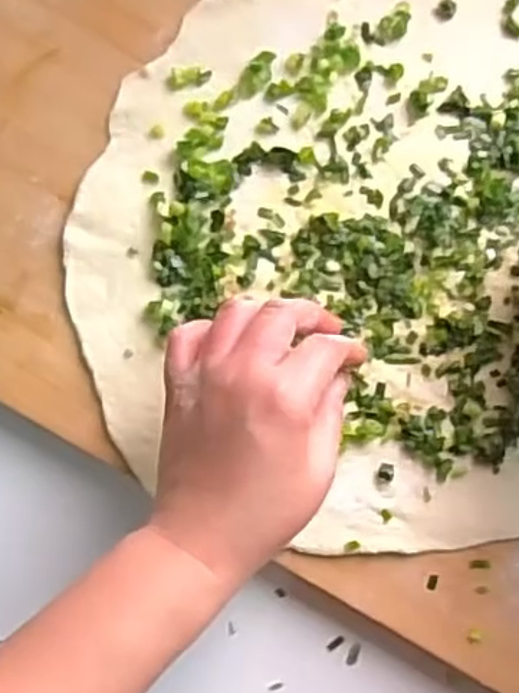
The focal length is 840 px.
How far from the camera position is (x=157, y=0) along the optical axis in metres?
0.49

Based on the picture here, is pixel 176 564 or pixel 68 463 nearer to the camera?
pixel 176 564

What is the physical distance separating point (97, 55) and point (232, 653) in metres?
0.34

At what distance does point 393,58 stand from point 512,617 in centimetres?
31.7

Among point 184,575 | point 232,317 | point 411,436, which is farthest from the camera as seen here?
point 411,436

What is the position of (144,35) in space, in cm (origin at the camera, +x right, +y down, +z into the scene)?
(-6.5, -17.2, 48.9)

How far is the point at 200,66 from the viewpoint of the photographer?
48.1 cm

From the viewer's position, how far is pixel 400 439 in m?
0.45

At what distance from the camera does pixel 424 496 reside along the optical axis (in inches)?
17.53

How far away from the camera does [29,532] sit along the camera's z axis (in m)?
0.45

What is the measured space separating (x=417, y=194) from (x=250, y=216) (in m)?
0.09

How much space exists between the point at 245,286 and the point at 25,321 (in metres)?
0.12

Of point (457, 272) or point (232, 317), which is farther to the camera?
point (457, 272)

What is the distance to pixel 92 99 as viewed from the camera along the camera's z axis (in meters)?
0.48

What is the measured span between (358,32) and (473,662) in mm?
352

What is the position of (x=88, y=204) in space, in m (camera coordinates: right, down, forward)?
(-0.093, -0.075, 0.464)

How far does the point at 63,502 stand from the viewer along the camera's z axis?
0.45m

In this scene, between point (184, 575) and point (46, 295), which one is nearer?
point (184, 575)

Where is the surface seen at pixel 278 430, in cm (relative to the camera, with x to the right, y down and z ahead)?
(0.8, 3.5, 33.9)

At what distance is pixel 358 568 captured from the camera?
0.43m

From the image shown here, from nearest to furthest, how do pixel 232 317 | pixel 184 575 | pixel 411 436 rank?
pixel 184 575
pixel 232 317
pixel 411 436

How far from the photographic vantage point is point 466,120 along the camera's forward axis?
486 millimetres

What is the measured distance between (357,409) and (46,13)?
0.926 ft
